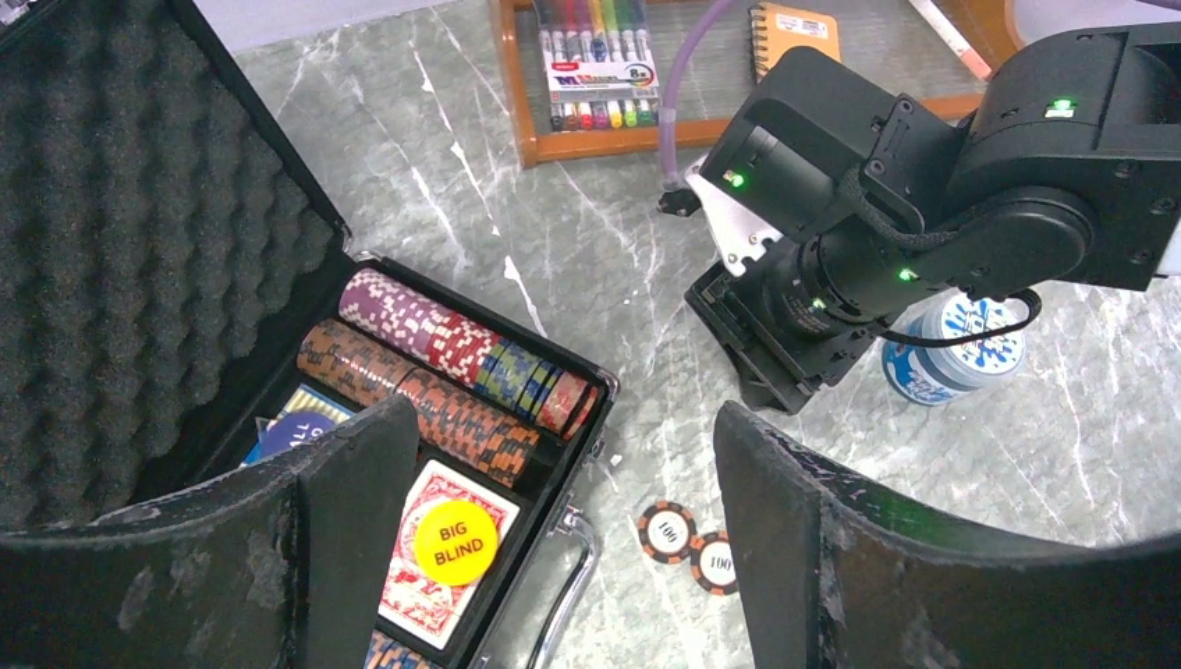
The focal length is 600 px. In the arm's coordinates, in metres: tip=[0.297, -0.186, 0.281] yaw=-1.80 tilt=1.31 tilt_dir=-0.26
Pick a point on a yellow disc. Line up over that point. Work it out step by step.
Yellow disc: at (457, 537)
Spot straight below the gripper: (531, 523)
Error right in the image ≈ -0.043 m
Error up in the image ≈ -0.008 m
Image right, in the arm's axes = (cos(yaw), sin(yaw)) = (cos(-1.80), sin(-1.80)) = (-0.227, -0.974)
Image up, in the arm's axes = (-sin(yaw), cos(yaw)) = (0.974, -0.227)
Move = error right * image right + error up * image up = -0.043 * (-0.227, -0.974) + (-0.008) * (0.974, -0.227) = (0.002, 0.044) m
Target = tip + move = (0.297, -0.186) + (0.002, 0.044) = (0.299, -0.142) m
Length of the move = sqrt(0.002^2 + 0.044^2) = 0.044 m
Lined up already (within 0.02 m)? 0.044 >= 0.02, so no
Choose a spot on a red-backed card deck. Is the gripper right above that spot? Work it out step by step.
Red-backed card deck: at (424, 605)
Spot straight below the gripper: (531, 523)
Error right in the image ≈ -0.060 m
Error up in the image ≈ -0.046 m
Image right, in the arm's axes = (cos(yaw), sin(yaw)) = (cos(-1.80), sin(-1.80)) = (-0.227, -0.974)
Image up, in the arm's axes = (-sin(yaw), cos(yaw)) = (0.974, -0.227)
Move = error right * image right + error up * image up = -0.060 * (-0.227, -0.974) + (-0.046) * (0.974, -0.227) = (-0.031, 0.069) m
Target = tip + move = (0.297, -0.186) + (-0.031, 0.069) = (0.266, -0.117) m
Length of the move = sqrt((-0.031)^2 + 0.069^2) = 0.076 m
Lined up (within 0.02 m)? 0.076 >= 0.02, so no
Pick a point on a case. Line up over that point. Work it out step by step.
Case: at (178, 264)
Spot straight below the gripper: (531, 523)
Error right in the image ≈ -0.196 m
Error up in the image ≈ 0.118 m
Image right, in the arm's axes = (cos(yaw), sin(yaw)) = (cos(-1.80), sin(-1.80)) = (-0.227, -0.974)
Image up, in the arm's axes = (-sin(yaw), cos(yaw)) = (0.974, -0.227)
Move = error right * image right + error up * image up = -0.196 * (-0.227, -0.974) + 0.118 * (0.974, -0.227) = (0.159, 0.164) m
Target = tip + move = (0.297, -0.186) + (0.159, 0.164) = (0.456, -0.022) m
Length of the move = sqrt(0.159^2 + 0.164^2) = 0.228 m
Lined up already (within 0.02 m)? 0.228 >= 0.02, so no
